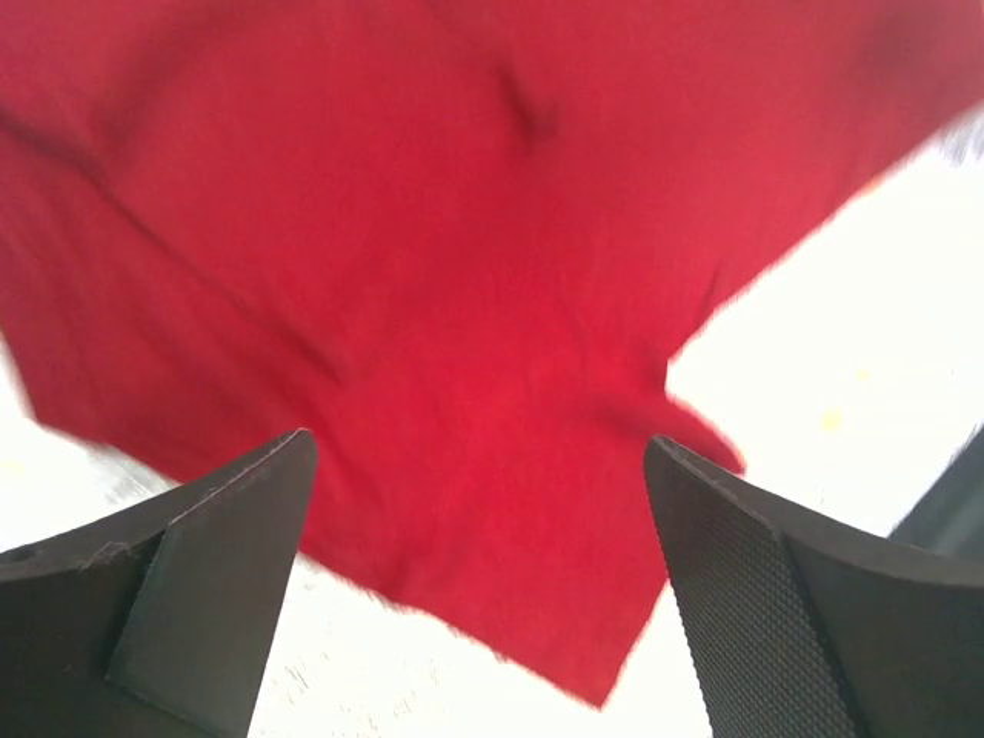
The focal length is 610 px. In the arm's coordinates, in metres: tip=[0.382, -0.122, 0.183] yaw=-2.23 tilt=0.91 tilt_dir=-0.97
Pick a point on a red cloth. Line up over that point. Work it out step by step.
Red cloth: pixel (428, 234)
Where the gripper would land: (363, 402)
Gap right in the image ≈ 0.031 m
Gap up in the image ≈ 0.082 m
Image right, in the arm's axes = (cos(yaw), sin(yaw)) = (cos(-2.23), sin(-2.23)) = (-0.612, -0.790)
Image up, in the arm's axes = (-sin(yaw), cos(yaw)) = (0.790, -0.612)
Move = gap right * image right + gap up * image up = 0.031 * (-0.612, -0.790) + 0.082 * (0.790, -0.612) = (0.046, -0.075) m
New position = tip + move = (0.382, -0.122) + (0.046, -0.075) = (0.428, -0.197) m
Length of the move = sqrt(0.046^2 + (-0.075)^2) = 0.088 m
Lined up to begin with (within 0.02 m)? 0.088 >= 0.02, so no
